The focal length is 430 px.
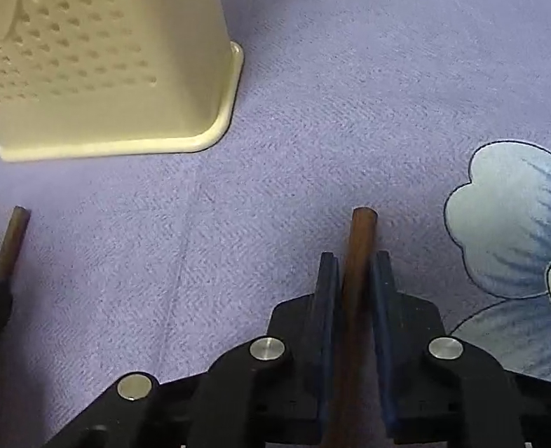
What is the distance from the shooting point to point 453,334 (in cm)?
11.5

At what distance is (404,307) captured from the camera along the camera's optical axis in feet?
0.305

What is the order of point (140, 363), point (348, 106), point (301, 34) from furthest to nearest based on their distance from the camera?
point (301, 34) > point (348, 106) > point (140, 363)

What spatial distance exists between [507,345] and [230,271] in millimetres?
88

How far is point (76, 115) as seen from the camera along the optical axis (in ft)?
0.512

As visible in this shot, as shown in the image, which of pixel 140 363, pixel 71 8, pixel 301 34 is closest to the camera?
pixel 71 8

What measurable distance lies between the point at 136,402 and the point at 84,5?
4.13 inches

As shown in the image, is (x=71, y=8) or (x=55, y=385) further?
(x=55, y=385)

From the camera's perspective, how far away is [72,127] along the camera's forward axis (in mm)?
164

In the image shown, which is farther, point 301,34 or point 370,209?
point 301,34

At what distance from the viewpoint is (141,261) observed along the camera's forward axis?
5.84 inches

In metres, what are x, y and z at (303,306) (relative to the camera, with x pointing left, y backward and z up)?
(-0.006, -0.100, -0.019)

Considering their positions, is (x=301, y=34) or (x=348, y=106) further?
(x=301, y=34)

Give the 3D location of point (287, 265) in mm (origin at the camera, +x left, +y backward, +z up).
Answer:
(-4, -137, -13)

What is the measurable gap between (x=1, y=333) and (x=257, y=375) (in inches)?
5.19

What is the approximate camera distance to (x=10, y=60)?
0.424 ft

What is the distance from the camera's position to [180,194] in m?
0.158

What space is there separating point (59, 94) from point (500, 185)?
16.4 centimetres

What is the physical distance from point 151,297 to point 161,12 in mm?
90

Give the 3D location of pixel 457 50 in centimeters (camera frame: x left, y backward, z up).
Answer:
(-7.7, -16.1, 7.4)

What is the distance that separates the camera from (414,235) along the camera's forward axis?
0.131 m

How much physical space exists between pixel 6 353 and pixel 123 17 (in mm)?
132

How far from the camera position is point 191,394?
79mm
